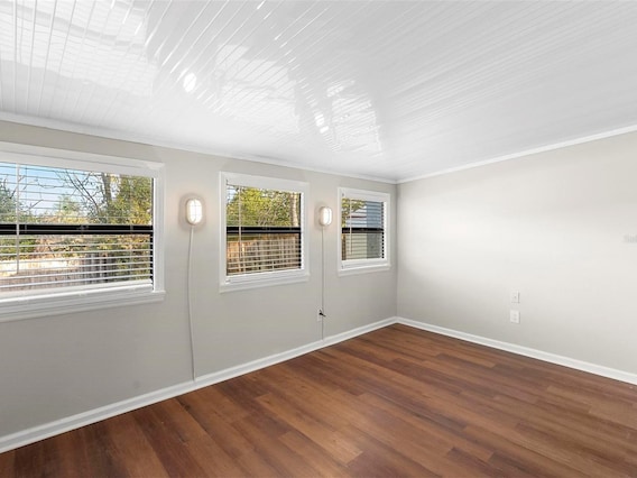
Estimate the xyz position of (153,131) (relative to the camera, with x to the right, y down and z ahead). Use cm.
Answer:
(-137, -88, 260)

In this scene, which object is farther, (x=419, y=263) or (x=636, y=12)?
(x=419, y=263)

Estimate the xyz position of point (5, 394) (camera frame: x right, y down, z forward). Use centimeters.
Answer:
(-214, 106, 211)

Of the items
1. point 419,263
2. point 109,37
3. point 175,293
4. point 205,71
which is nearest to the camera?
point 109,37

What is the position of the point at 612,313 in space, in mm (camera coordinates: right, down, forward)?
(2783, 706, 3191)

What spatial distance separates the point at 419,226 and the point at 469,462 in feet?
10.5

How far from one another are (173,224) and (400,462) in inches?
99.3

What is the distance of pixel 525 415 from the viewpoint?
257 centimetres

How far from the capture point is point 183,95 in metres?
1.99

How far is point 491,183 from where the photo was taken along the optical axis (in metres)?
3.99

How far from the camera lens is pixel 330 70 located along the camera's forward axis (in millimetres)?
1745

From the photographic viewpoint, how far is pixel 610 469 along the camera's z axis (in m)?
2.01

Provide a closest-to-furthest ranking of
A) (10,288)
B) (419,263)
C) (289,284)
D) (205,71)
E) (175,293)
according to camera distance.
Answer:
(205,71) < (10,288) < (175,293) < (289,284) < (419,263)

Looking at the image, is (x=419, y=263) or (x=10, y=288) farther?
(x=419, y=263)

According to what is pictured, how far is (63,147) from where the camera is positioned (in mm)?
2346

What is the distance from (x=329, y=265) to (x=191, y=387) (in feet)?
6.81

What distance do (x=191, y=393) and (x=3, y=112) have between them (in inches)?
102

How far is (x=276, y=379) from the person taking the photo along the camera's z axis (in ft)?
10.4

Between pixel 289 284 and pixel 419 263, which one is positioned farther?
pixel 419 263

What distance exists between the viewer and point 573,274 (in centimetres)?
342

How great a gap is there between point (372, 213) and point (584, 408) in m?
3.10

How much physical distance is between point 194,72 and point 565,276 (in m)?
3.89

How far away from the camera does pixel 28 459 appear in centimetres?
201
